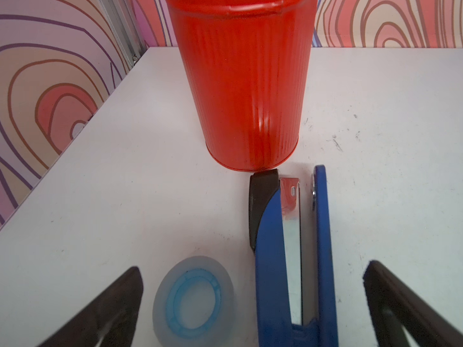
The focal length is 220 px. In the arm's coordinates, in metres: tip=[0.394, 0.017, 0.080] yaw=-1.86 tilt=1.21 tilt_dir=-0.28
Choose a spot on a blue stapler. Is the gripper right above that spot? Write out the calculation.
Blue stapler: pixel (286, 335)
Where the gripper would land: (247, 309)
Offset right in the image ~ 0.021 m
Offset up in the image ~ -0.015 m
Image right, in the arm's axes = (cos(yaw), sin(yaw)) = (cos(-1.86), sin(-1.86)) = (-0.285, -0.958)
Image up, in the arm's axes = (-sin(yaw), cos(yaw)) = (0.958, -0.285)
Move = offset right * image right + offset up * image up = 0.021 * (-0.285, -0.958) + (-0.015) * (0.958, -0.285) = (-0.020, -0.016) m
Goal = tip + move = (0.394, 0.017) + (-0.020, -0.016) = (0.374, 0.001) m
Length of the move = sqrt((-0.020)**2 + (-0.016)**2) = 0.026 m
Lined up (within 0.02 m)? 0.026 >= 0.02, so no
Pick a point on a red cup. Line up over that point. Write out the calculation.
Red cup: pixel (243, 14)
Where the gripper would land: (247, 309)
Offset right in the image ~ 0.001 m
Offset up in the image ~ 0.102 m
Image right, in the arm's axes = (cos(yaw), sin(yaw)) = (cos(-1.86), sin(-1.86)) = (-0.285, -0.958)
Image up, in the arm's axes = (-sin(yaw), cos(yaw)) = (0.958, -0.285)
Move = offset right * image right + offset up * image up = 0.001 * (-0.285, -0.958) + 0.102 * (0.958, -0.285) = (0.097, -0.030) m
Goal = tip + move = (0.394, 0.017) + (0.097, -0.030) = (0.491, -0.013) m
Length of the move = sqrt(0.097**2 + (-0.030)**2) = 0.102 m
Lined up to begin with (within 0.02 m)? 0.102 >= 0.02, so no
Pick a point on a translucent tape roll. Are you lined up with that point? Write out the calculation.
Translucent tape roll: pixel (194, 305)
Where the gripper would land: (247, 309)
Offset right in the image ~ -0.036 m
Offset up in the image ~ 0.003 m
Image right, in the arm's axes = (cos(yaw), sin(yaw)) = (cos(-1.86), sin(-1.86)) = (-0.285, -0.958)
Image up, in the arm's axes = (-sin(yaw), cos(yaw)) = (0.958, -0.285)
Move = offset right * image right + offset up * image up = -0.036 * (-0.285, -0.958) + 0.003 * (0.958, -0.285) = (0.013, 0.034) m
Goal = tip + move = (0.394, 0.017) + (0.013, 0.034) = (0.407, 0.051) m
Length of the move = sqrt(0.013**2 + 0.034**2) = 0.036 m
Lined up (within 0.02 m)? 0.036 >= 0.02, so no
